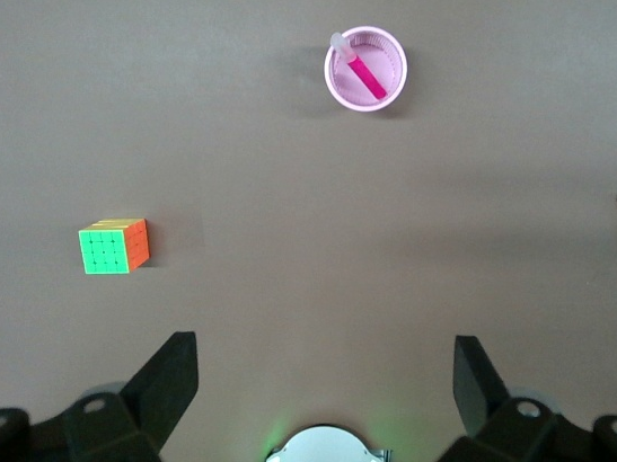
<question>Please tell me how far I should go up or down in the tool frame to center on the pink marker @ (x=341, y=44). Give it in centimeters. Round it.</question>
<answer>Up: 19 cm.</answer>
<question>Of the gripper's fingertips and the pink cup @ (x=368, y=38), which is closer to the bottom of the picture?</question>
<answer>The gripper's fingertips.</answer>
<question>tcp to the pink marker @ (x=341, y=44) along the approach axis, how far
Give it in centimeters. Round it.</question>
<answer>31 cm.</answer>
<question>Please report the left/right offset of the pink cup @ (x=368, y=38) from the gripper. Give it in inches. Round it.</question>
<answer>Right: 1 in.</answer>
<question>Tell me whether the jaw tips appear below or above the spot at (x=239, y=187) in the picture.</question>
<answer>Below.</answer>
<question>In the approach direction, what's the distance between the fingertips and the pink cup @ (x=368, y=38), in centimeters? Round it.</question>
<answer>36 cm.</answer>
